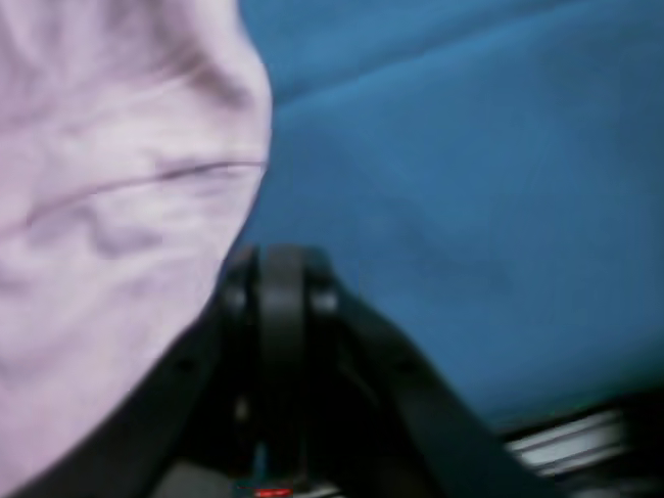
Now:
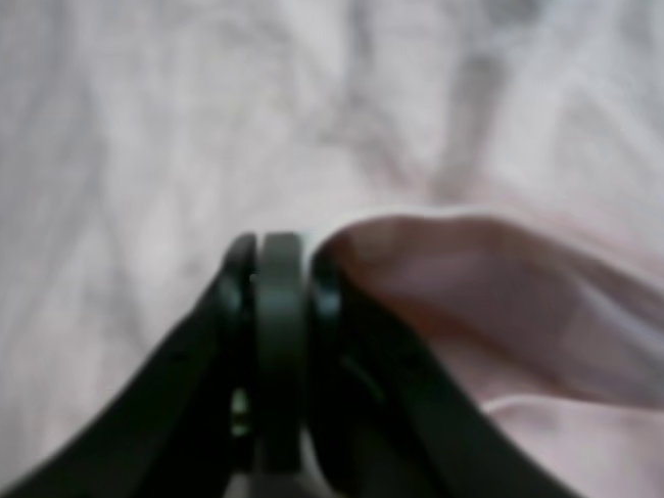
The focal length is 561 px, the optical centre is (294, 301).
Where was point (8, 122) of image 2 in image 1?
out of view
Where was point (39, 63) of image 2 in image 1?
out of view
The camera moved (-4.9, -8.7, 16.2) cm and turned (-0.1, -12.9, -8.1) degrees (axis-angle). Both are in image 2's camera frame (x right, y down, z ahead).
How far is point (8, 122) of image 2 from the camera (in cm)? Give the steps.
In image 1: out of view, so can't triangulate
Estimated depth ≈ 21.5 cm
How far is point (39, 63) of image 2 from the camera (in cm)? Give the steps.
In image 1: out of view, so can't triangulate
Estimated depth ≈ 21.5 cm
